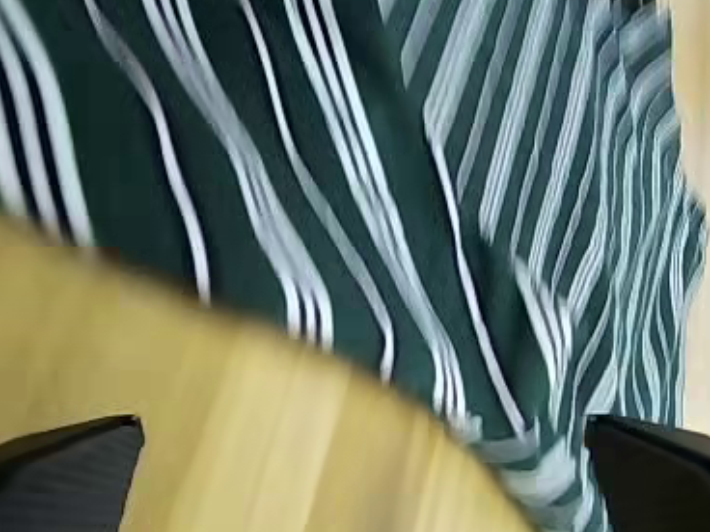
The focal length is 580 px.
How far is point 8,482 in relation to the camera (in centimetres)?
6.4

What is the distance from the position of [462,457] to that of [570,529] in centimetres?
6.5

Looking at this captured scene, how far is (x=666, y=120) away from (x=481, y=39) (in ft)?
0.750

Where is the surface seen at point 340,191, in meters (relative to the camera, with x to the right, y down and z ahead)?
(-0.004, -0.020, 0.169)

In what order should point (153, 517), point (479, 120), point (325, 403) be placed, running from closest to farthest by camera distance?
1. point (153, 517)
2. point (325, 403)
3. point (479, 120)

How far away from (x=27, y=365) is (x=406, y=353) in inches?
4.03

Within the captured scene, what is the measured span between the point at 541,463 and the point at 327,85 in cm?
14.3

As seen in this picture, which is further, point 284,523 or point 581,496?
point 581,496

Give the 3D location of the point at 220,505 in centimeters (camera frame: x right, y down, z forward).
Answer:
(-3.1, 5.5, 12.8)

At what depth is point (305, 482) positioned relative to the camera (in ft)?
0.477

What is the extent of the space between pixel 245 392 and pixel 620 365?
208 mm

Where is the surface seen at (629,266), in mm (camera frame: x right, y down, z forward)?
(144, 1, 309)

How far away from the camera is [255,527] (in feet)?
0.435

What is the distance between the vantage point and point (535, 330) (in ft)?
0.698

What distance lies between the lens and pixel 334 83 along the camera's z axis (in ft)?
0.557

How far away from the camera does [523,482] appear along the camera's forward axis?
200mm

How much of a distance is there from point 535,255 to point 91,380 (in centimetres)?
16.5

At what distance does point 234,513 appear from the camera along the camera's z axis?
130 millimetres

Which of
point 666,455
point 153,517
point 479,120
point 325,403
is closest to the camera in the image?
point 666,455

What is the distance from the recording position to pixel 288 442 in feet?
0.478

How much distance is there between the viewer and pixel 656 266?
0.344 metres

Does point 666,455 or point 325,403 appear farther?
point 325,403

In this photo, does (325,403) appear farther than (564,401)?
No
